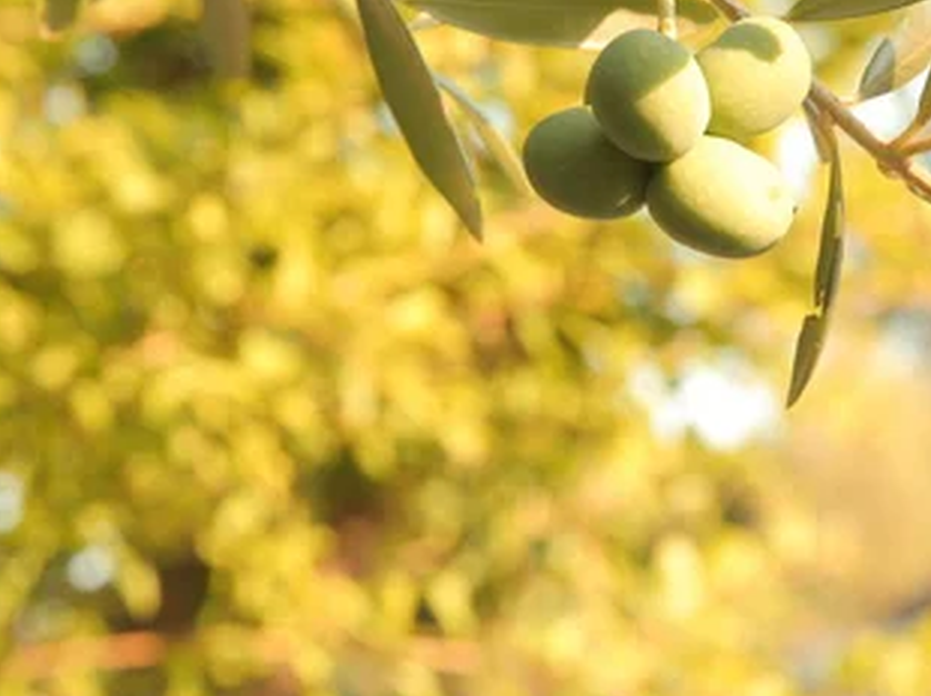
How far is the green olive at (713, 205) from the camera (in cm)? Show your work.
Edges: (647, 198), (796, 198)
True span ≈ 2.3 cm
Span in the image = 796 - 647 = 149 px
Focal length ≈ 1770 px
Distance = focal length · true span / span in the image = 1770 · 2.3 / 149 = 27.3 cm
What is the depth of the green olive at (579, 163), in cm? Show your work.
Edges: (534, 125), (631, 215)
True span ≈ 2.1 cm
Span in the image = √((631 - 534)² + (215 - 125)²) = 132 px
Distance = focal length · true span / span in the image = 1770 · 2.1 / 132 = 28.2 cm
